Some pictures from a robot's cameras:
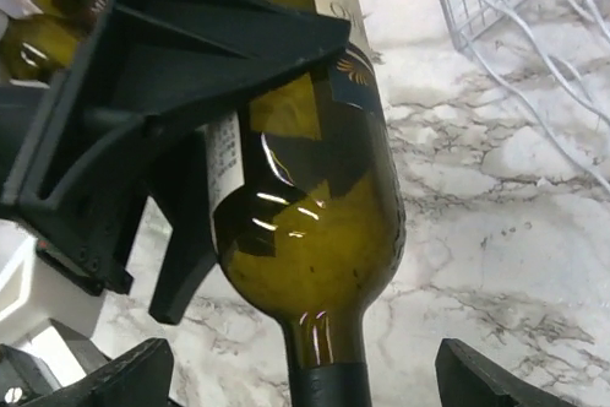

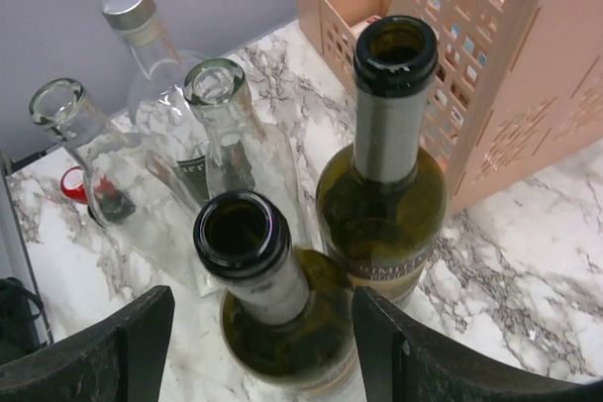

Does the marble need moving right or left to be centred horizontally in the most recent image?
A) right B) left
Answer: B) left
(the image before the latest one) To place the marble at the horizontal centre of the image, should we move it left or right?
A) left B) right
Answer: A) left
